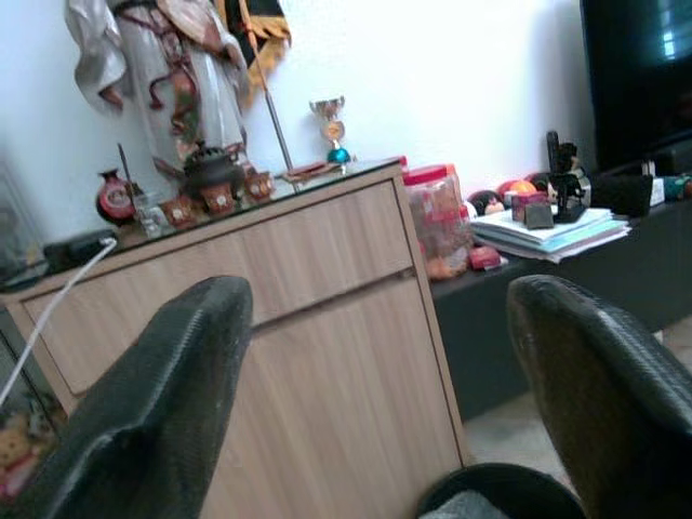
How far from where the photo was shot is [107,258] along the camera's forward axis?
61.2cm

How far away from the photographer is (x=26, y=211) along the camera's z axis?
1.074m

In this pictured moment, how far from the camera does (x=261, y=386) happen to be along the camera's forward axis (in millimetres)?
731

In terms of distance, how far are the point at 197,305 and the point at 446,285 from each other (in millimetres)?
983

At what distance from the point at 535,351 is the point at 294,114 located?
1.223 m

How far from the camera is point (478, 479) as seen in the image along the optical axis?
89.0 cm

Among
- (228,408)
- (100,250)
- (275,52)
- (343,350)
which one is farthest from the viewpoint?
(275,52)

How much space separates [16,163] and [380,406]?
1.029 metres

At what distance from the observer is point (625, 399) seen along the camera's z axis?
62 mm

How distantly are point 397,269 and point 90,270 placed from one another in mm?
468

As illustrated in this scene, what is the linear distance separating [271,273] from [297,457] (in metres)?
0.348

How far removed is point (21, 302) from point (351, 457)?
0.594m

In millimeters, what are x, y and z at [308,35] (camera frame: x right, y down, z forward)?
(-113, -617, 1194)

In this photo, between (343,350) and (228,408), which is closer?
(228,408)

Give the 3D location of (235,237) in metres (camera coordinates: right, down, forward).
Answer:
(-0.173, -0.035, 0.662)

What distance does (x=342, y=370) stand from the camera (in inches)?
30.43

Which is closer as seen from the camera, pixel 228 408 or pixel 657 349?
pixel 657 349

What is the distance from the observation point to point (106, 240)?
618 millimetres

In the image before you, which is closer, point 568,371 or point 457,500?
point 568,371

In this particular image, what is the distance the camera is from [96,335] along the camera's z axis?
63.3cm

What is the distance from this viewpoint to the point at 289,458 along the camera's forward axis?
2.564 ft

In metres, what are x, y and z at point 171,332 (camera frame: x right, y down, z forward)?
(-0.028, 0.011, 0.069)

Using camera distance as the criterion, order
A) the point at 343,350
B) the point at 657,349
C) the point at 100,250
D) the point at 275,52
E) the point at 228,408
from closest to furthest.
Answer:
the point at 657,349
the point at 228,408
the point at 100,250
the point at 343,350
the point at 275,52
